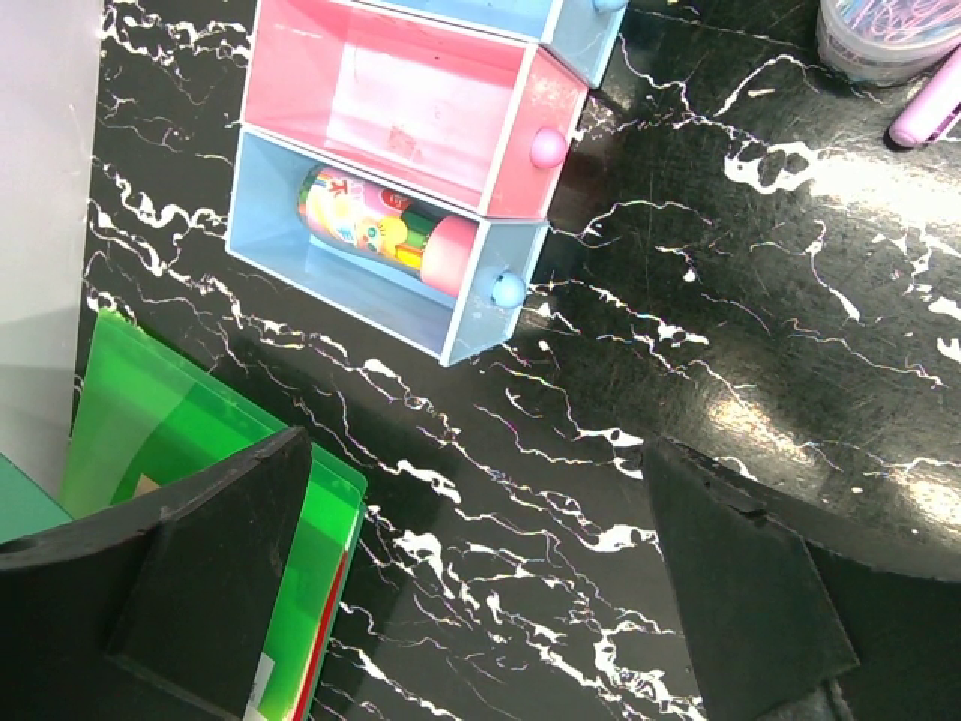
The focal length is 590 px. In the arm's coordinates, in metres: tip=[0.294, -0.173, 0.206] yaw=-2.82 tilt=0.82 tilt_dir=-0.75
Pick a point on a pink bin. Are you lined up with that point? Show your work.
Pink bin: at (458, 113)
Spot straight below the gripper: (639, 349)
Error right in the image ≈ -0.110 m
Error up in the image ≈ 0.132 m
Image right, in the arm's axes = (cos(yaw), sin(yaw)) = (cos(-2.82), sin(-2.82)) = (-0.949, -0.316)
Image up, in the arm's axes = (-sin(yaw), cos(yaw)) = (0.316, -0.949)
Move = error right × image right + error up × image up = -0.110 × (-0.949, -0.316) + 0.132 × (0.316, -0.949) = (0.146, -0.091) m
Target = tip + move = (0.294, -0.173) + (0.146, -0.091) = (0.440, -0.264) m
Distance to move = √(0.146² + (-0.091)²) = 0.172 m
Lined up (within 0.02 m)? 0.172 ≥ 0.02, so no
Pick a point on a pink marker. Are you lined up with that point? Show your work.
Pink marker: at (933, 113)
Spot straight below the gripper: (639, 349)
Error right in the image ≈ 0.116 m
Error up in the image ≈ 0.107 m
Image right, in the arm's axes = (cos(yaw), sin(yaw)) = (cos(-2.82), sin(-2.82)) = (-0.949, -0.316)
Image up, in the arm's axes = (-sin(yaw), cos(yaw)) = (0.316, -0.949)
Move = error right × image right + error up × image up = 0.116 × (-0.949, -0.316) + 0.107 × (0.316, -0.949) = (-0.076, -0.138) m
Target = tip + move = (0.294, -0.173) + (-0.076, -0.138) = (0.218, -0.311) m
Distance to move = √((-0.076)² + (-0.138)²) = 0.158 m
Lined up (within 0.02 m)? 0.158 ≥ 0.02, so no
